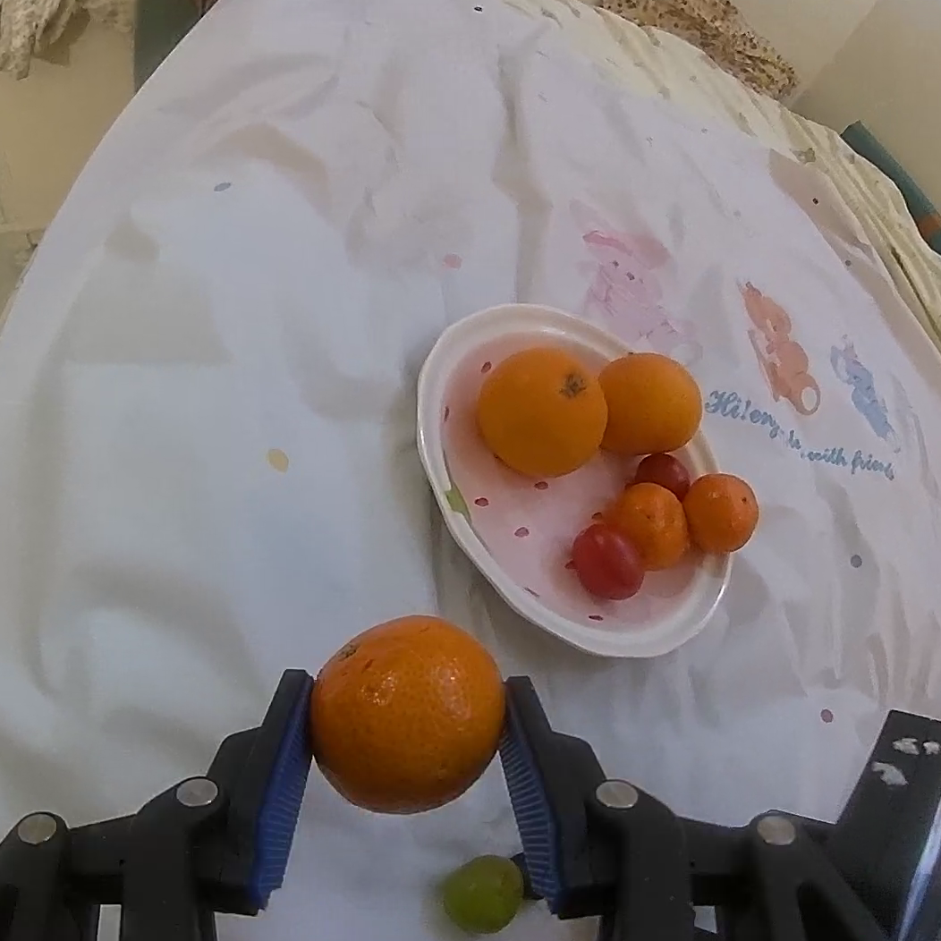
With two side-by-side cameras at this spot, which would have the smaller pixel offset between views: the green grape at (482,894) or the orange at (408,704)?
the green grape
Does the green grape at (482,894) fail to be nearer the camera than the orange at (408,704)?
yes
